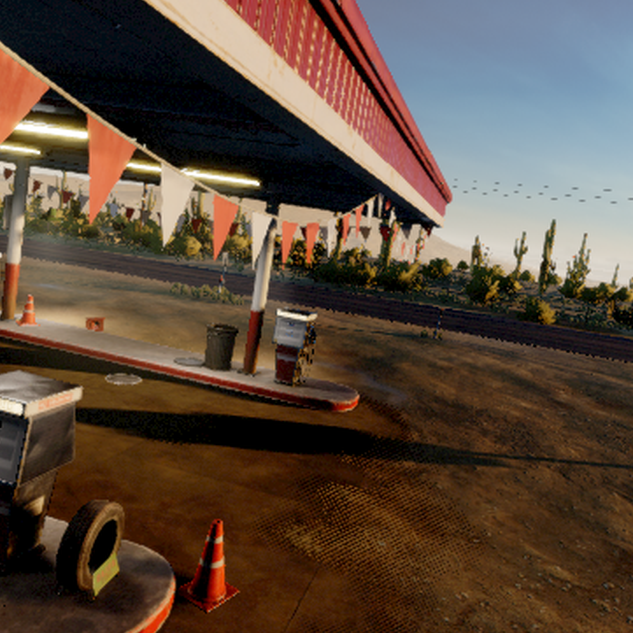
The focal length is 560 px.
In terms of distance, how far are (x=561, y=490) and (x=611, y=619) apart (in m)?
3.12

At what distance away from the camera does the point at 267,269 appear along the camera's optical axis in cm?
1192

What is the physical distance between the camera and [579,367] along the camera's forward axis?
17.8m

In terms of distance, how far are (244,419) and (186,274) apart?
65.0 feet

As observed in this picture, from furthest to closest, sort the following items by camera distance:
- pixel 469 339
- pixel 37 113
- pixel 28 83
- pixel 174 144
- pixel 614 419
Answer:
pixel 469 339 > pixel 614 419 > pixel 174 144 > pixel 37 113 > pixel 28 83

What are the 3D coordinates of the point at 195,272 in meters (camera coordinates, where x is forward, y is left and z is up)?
(30.41, 6.34, 2.40)

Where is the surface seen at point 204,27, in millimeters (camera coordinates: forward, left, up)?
(1988, 394, 1035)

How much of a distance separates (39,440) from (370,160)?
3621mm

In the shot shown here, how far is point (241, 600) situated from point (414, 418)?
6.76 meters

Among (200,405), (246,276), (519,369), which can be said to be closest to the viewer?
(200,405)

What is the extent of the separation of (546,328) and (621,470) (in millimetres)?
17628

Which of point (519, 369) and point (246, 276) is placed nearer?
point (519, 369)

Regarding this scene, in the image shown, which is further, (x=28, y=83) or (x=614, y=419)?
(x=614, y=419)

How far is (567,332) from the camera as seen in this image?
26.0m

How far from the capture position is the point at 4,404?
184 inches

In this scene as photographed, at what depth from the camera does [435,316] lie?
25161mm

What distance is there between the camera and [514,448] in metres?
10.3

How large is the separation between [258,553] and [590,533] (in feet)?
14.7

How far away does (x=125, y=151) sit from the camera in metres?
2.29

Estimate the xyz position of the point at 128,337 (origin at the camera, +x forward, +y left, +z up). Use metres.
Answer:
(14.72, 4.72, -0.50)

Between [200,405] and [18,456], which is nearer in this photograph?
[18,456]

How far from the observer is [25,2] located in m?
2.83

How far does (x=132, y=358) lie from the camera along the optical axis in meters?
12.3
